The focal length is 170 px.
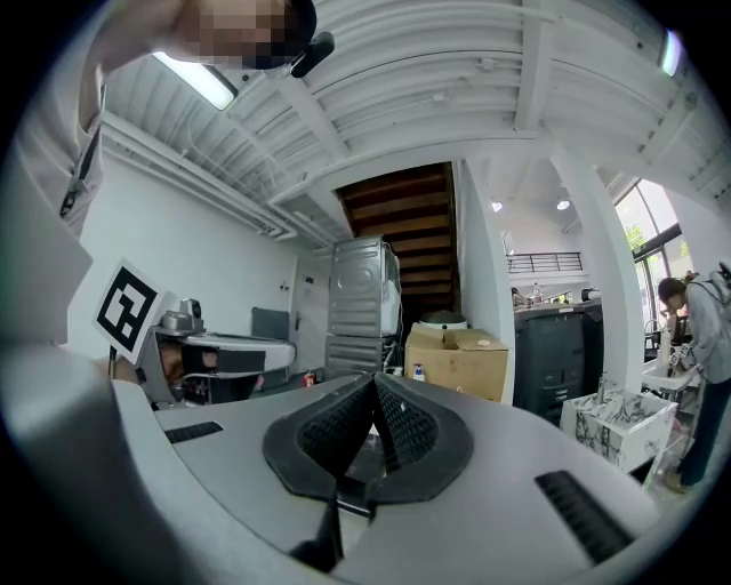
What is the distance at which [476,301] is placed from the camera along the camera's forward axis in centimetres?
153.0

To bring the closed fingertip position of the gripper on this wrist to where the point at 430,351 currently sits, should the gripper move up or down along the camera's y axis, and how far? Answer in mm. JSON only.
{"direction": "down", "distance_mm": 258}

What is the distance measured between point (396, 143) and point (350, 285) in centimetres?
127.7

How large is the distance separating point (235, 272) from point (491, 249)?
279.4 centimetres

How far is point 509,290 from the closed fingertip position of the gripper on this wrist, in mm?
1204

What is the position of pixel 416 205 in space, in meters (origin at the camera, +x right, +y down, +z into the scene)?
(0.511, -0.957, 1.782)

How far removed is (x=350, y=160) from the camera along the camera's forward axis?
4.413 feet

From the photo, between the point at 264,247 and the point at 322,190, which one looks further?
the point at 264,247

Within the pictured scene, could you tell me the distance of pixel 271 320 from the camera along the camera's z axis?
2.214m

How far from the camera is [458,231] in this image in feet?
7.220

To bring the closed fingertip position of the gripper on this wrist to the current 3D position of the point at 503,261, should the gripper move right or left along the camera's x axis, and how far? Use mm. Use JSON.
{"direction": "right", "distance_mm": 879}

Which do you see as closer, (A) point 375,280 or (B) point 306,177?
(A) point 375,280

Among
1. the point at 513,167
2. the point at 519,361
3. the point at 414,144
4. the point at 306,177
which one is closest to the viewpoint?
the point at 519,361

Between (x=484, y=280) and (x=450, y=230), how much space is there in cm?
92.1

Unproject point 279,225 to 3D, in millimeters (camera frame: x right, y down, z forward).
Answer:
(-1338, -951, 2267)

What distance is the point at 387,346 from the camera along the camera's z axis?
1258mm

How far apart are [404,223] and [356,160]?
946mm

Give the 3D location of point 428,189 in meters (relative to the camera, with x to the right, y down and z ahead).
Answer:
(0.638, -1.113, 1.680)

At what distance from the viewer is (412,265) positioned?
7.801 feet

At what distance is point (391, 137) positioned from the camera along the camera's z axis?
1.210 meters

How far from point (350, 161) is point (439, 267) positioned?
5.930ft

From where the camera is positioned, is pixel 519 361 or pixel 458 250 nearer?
pixel 519 361

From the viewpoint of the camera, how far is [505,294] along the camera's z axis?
0.926m

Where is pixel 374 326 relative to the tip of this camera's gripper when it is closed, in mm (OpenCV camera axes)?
(33, 213, 1156)

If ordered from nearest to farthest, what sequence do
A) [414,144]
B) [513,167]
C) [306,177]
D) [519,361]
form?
[519,361] → [414,144] → [306,177] → [513,167]

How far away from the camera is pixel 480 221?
1.165 metres

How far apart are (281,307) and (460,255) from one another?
292.0cm
